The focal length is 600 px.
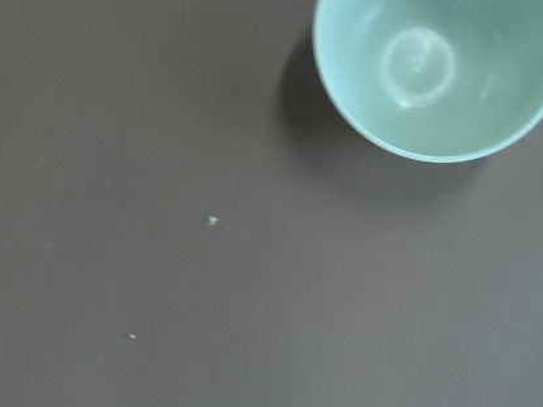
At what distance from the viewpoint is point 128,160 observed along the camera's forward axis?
362 mm

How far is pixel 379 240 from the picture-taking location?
1.171ft

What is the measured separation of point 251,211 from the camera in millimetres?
359

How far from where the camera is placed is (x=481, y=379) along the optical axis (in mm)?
352

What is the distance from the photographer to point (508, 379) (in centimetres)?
35.1

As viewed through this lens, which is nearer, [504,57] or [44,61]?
[504,57]

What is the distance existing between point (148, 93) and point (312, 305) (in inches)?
6.33

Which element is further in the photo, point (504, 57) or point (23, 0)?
point (23, 0)

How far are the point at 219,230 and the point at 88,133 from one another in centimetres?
9.7

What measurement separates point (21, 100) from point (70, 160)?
47 millimetres

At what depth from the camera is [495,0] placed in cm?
33.0

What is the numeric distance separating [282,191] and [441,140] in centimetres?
9.8

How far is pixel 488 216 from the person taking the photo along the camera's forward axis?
356mm

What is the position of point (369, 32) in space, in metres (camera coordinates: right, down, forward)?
(0.057, -0.099, 0.346)

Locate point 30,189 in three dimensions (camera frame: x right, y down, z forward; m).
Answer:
(-0.142, -0.008, 0.362)

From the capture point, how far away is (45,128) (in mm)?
364

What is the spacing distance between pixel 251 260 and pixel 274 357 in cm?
5.9

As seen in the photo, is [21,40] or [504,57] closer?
[504,57]

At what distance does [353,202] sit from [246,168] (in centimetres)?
6.8

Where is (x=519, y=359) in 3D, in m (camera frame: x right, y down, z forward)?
(0.149, 0.094, 0.352)

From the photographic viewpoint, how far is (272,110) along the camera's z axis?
362 millimetres
